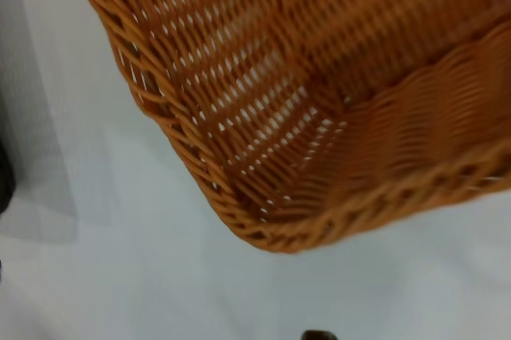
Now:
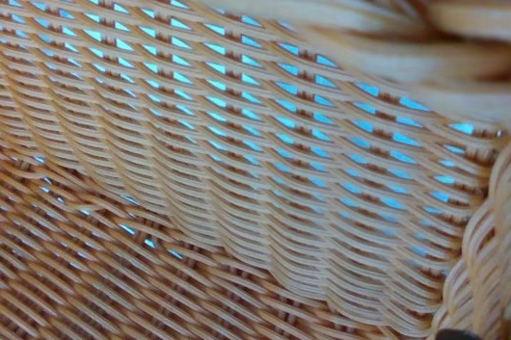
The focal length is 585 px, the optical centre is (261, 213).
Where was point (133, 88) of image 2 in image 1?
out of view
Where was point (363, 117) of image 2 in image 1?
out of view
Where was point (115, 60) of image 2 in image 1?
out of view
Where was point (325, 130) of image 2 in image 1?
out of view
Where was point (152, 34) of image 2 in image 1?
out of view
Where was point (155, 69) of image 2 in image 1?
out of view
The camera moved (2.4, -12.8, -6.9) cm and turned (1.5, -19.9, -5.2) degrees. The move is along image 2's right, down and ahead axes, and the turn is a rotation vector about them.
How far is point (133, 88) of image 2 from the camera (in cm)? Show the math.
Match in image 1: out of view, so can't triangulate
Depth by eye ≈ 23.2 cm
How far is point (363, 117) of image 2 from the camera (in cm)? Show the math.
Match in image 1: out of view, so can't triangulate
Depth by eye ≈ 19.3 cm
